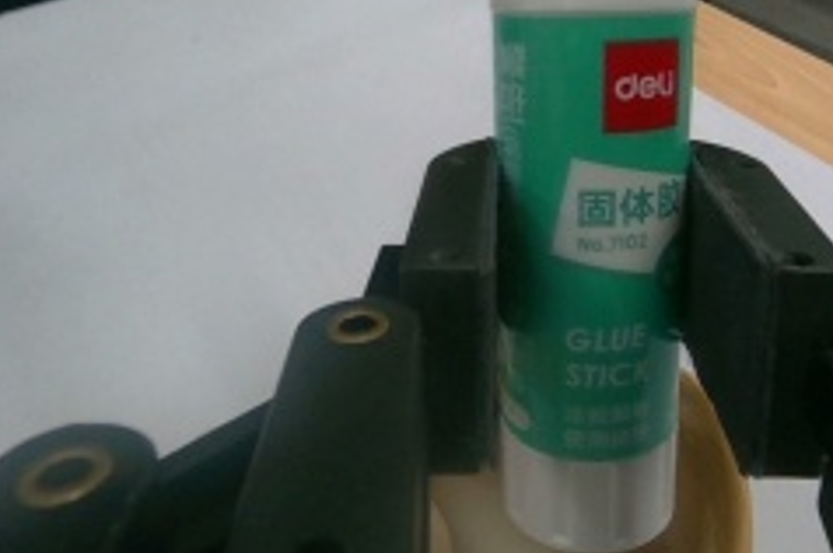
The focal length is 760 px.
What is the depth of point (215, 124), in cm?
33.4
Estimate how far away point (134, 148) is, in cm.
32.1
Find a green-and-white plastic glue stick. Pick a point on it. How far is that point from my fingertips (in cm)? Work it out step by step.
Where the fingertips would meet: at (583, 222), depth ~ 11.2 cm
Green-and-white plastic glue stick: at (593, 148), depth ~ 9.1 cm
Ahead = object depth - fingertip depth = 9.1 - 11.2 = -2.1 cm
Right of the fingertips ~ 0.0 cm
Down from the fingertips ~ -1.0 cm
Distance = sqrt(ahead**2 + right**2 + down**2) = sqrt((-2.1)**2 + 0.0**2 + (-1.0)**2) = 2.3 cm
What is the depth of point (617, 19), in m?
0.088
